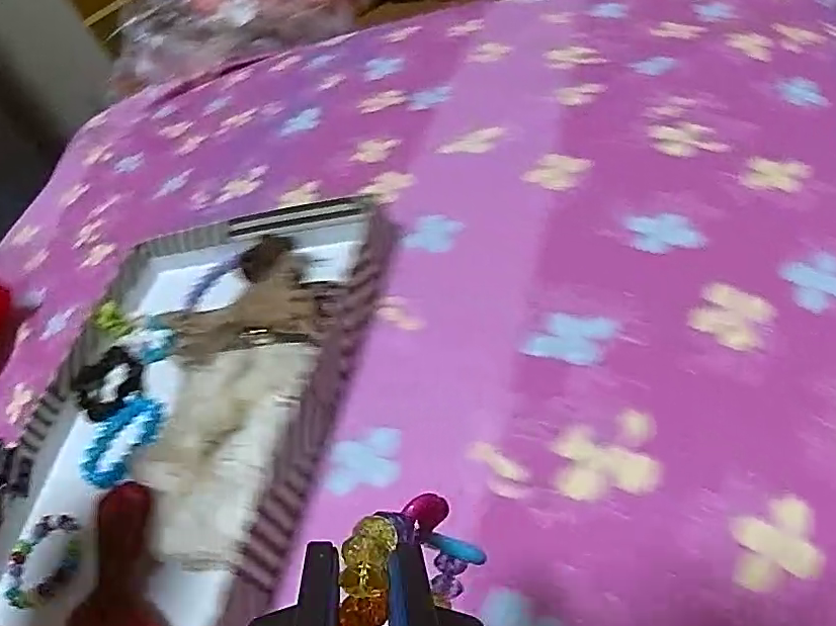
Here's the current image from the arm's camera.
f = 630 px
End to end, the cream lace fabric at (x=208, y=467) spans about 12.2 centimeters.
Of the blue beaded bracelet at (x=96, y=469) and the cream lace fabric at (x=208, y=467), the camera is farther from the blue beaded bracelet.
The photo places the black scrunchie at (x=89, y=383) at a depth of 43.5 centimeters.
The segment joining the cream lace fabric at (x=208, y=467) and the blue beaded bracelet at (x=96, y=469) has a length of 12.6 centimeters.
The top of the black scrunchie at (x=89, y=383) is 1.8 centimeters above the bed.
